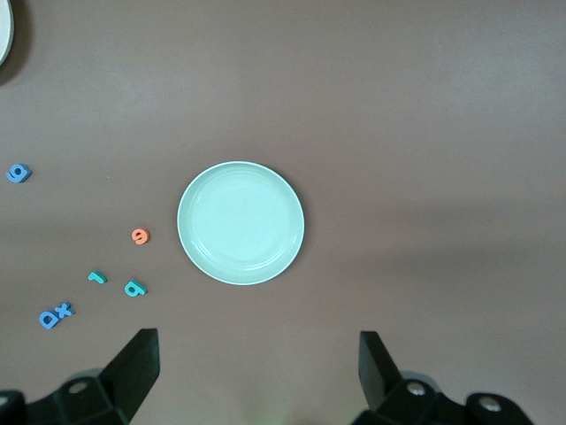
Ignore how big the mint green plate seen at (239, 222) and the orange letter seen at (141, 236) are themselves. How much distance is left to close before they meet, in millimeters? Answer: 60 mm
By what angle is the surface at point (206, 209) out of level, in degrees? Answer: 5 degrees
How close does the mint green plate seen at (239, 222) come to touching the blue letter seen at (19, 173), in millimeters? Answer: 253 mm
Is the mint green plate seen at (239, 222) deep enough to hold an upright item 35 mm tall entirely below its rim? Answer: No
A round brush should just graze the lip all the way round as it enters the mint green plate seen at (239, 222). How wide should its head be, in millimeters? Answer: 188 mm
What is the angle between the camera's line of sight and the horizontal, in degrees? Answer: 77 degrees
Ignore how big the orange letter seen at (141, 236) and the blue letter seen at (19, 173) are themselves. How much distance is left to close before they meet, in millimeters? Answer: 187 mm
